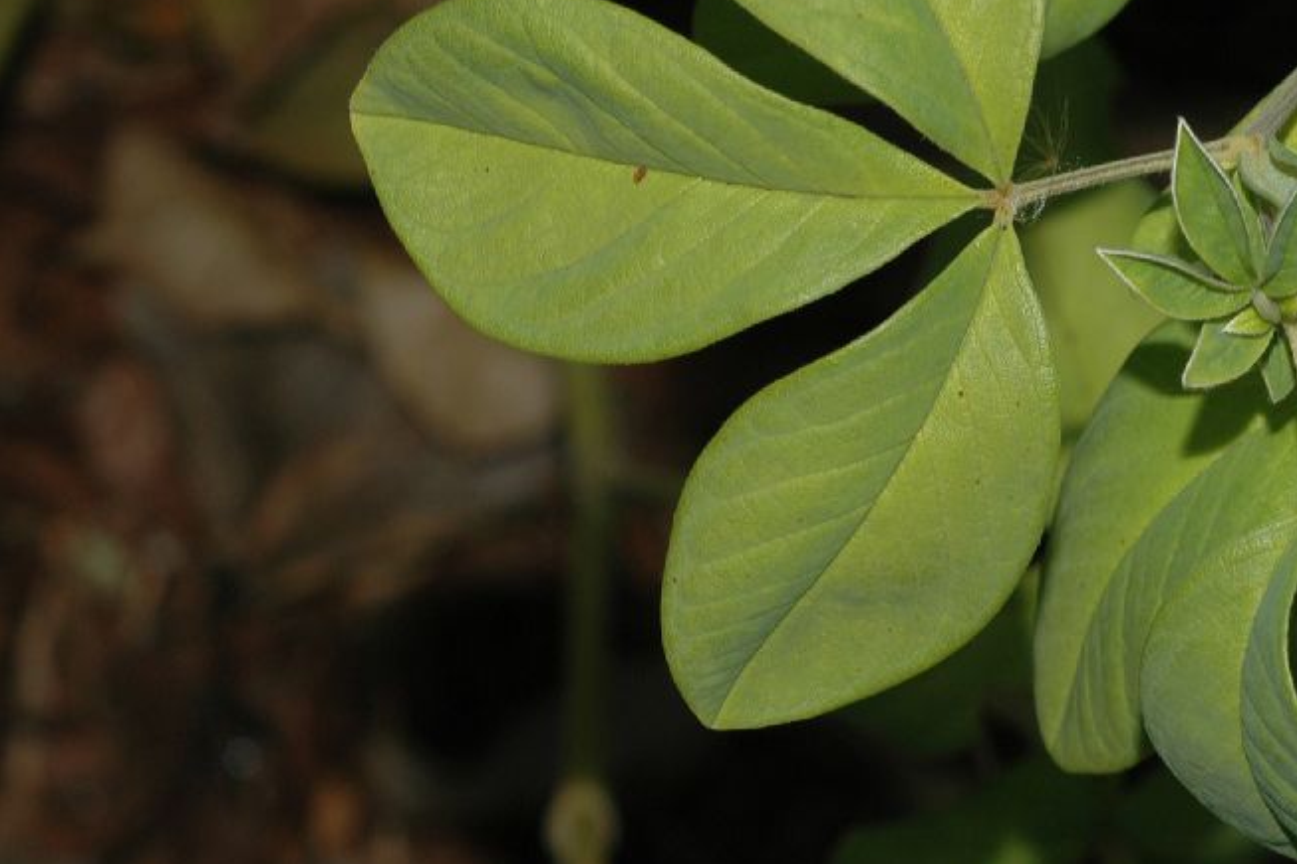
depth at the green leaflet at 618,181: 27.6 cm
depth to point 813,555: 27.6 cm
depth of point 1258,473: 27.6 cm
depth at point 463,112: 27.3 cm
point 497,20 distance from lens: 27.0 cm
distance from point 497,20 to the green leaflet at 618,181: 1.7 cm
